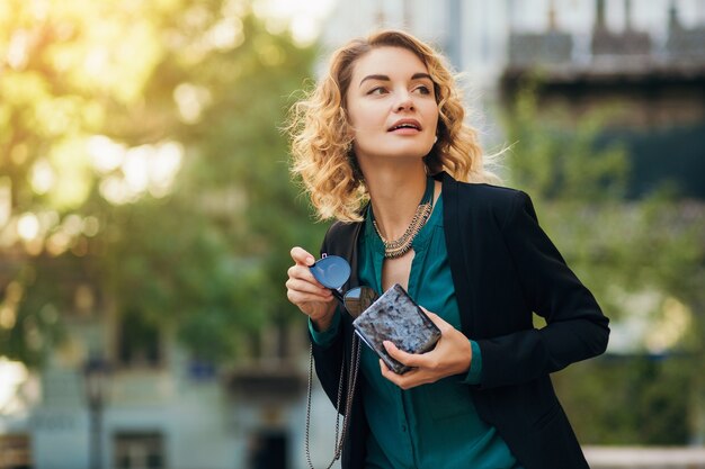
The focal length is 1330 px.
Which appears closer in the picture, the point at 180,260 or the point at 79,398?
the point at 180,260

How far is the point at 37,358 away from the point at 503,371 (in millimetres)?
20014

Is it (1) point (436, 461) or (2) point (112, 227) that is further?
(2) point (112, 227)

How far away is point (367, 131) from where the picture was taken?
3248 mm

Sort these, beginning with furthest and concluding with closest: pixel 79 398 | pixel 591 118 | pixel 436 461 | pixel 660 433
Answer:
pixel 79 398
pixel 591 118
pixel 660 433
pixel 436 461

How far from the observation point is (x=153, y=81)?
74.7 ft

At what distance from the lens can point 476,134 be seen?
11.5 feet

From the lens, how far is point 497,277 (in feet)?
9.95

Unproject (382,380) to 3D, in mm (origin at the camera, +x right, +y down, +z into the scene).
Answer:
(71, 350, 3174)

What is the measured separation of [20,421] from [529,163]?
21.5 meters

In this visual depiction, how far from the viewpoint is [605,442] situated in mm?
16219

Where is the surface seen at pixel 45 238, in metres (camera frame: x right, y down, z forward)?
(-5.06, 0.07, 21.86)

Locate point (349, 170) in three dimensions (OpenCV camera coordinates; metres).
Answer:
(-0.01, -0.17, 3.45)

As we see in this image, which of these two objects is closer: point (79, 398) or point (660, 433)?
point (660, 433)

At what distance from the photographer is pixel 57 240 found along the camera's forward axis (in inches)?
874

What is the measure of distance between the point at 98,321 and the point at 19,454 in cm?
408

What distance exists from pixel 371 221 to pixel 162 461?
32.8 m

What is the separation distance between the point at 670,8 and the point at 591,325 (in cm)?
2505

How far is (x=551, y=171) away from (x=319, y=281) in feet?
51.8

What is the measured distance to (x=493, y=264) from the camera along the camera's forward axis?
303cm

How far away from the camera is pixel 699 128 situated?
26141 mm

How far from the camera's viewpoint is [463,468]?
9.88 feet

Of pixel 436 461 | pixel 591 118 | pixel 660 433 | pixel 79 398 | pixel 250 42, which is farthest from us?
pixel 79 398
